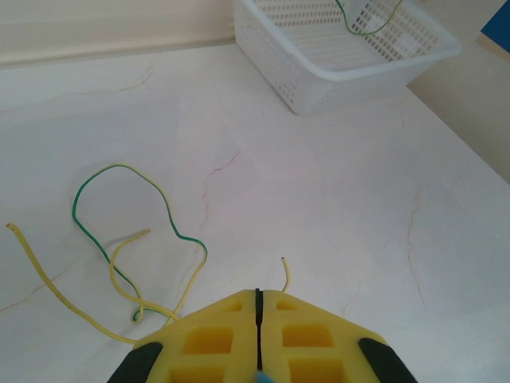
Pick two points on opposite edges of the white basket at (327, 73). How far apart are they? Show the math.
Actual size ≈ 31.1 cm
Edge pixels: (249, 57), (446, 57)
Apparent size = 446 − 249 = 197 px
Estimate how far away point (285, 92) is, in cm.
45.9
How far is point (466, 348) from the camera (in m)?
0.334
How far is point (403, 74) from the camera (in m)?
0.499
